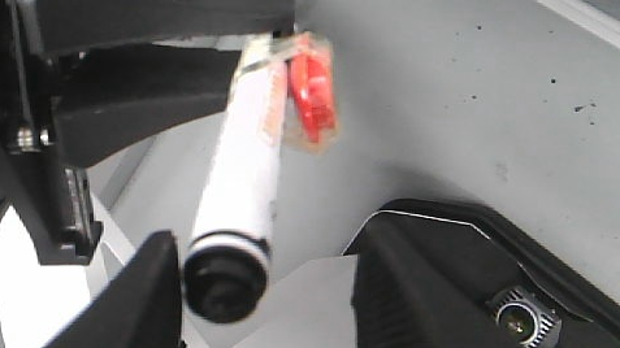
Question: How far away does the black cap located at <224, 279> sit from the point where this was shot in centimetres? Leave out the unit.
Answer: 11

